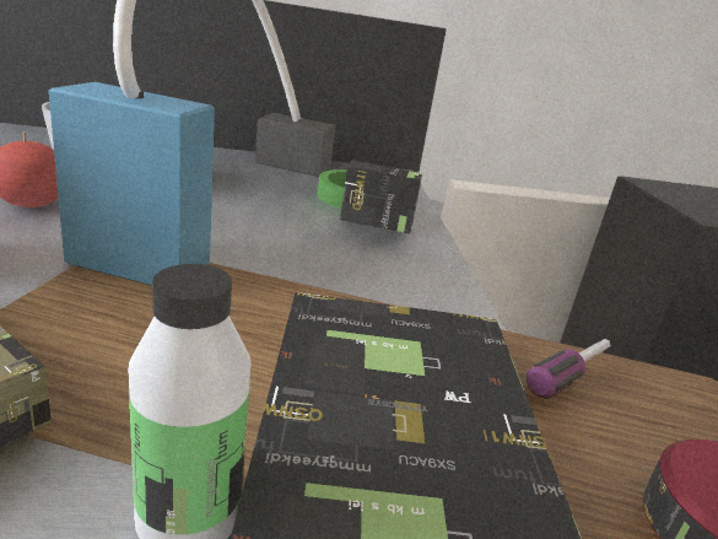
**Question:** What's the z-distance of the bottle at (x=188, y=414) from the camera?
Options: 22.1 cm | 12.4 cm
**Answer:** 22.1 cm

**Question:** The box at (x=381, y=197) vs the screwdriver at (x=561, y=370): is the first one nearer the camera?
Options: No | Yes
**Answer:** No

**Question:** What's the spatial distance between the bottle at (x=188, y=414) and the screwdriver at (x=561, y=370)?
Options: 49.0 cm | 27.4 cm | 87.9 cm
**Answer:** 27.4 cm

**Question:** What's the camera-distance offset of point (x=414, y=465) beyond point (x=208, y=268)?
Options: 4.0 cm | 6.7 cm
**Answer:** 6.7 cm

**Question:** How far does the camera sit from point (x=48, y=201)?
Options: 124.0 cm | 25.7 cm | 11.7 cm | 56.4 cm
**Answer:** 56.4 cm

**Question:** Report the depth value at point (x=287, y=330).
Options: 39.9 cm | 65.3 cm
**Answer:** 39.9 cm

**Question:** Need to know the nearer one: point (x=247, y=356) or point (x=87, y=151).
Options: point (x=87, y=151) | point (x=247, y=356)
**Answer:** point (x=247, y=356)

